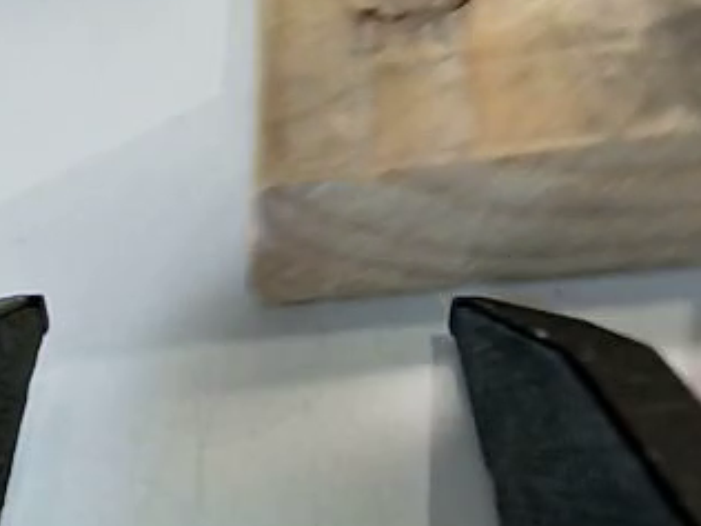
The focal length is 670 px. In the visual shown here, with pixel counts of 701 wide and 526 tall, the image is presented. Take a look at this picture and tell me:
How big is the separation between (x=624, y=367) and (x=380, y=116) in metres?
0.050

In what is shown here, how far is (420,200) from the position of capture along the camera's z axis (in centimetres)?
9.6

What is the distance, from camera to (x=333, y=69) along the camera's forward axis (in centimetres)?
10.8

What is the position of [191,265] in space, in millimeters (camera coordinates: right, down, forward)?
(-26, 0, 108)

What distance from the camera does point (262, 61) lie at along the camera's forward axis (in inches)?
4.41

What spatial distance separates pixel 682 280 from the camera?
9.8 centimetres

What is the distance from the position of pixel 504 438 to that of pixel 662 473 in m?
0.025

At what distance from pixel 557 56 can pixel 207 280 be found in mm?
62

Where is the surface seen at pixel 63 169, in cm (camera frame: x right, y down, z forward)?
(-5.4, -1.8, 12.1)

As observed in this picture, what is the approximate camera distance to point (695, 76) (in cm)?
10.1

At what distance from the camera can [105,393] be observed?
3.77 inches

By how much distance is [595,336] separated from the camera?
0.256 ft

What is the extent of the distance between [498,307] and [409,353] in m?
0.016

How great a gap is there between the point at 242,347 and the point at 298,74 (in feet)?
0.147

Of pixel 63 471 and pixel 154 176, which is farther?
pixel 154 176

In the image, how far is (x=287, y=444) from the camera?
93 mm

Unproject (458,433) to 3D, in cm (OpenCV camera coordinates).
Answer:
(1.4, 2.3, 9.5)

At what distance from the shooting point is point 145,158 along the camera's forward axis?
12.0 cm

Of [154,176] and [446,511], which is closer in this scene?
[446,511]

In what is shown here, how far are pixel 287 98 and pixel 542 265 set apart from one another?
0.045 meters
